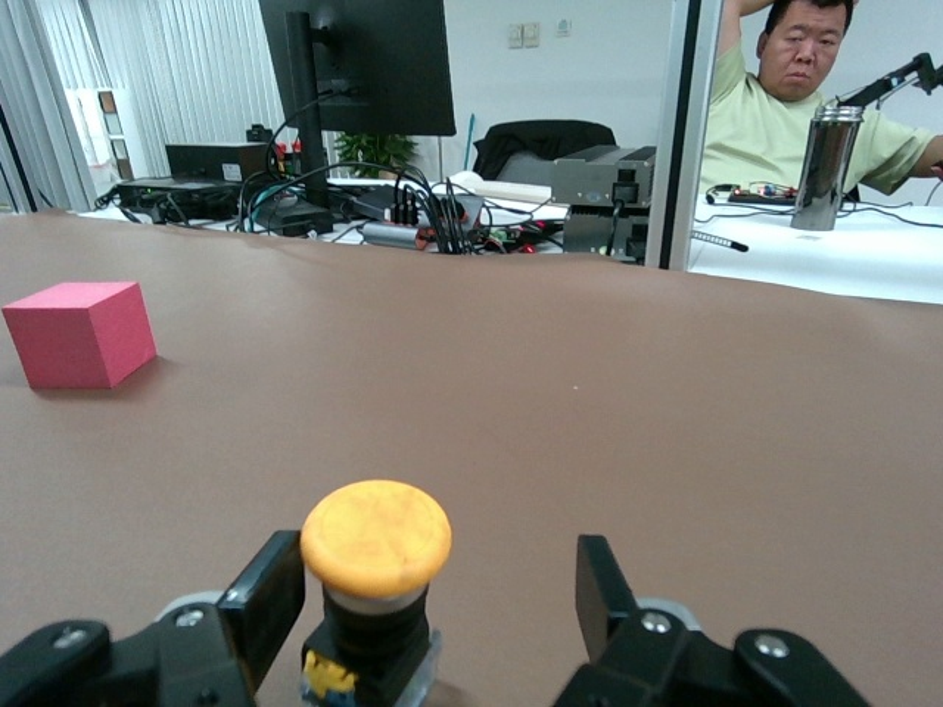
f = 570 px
Where is the pink cube relative to my fingertips, in my own frame? [m]
Answer: left by 0.25, up by 0.06 and forward by 0.21
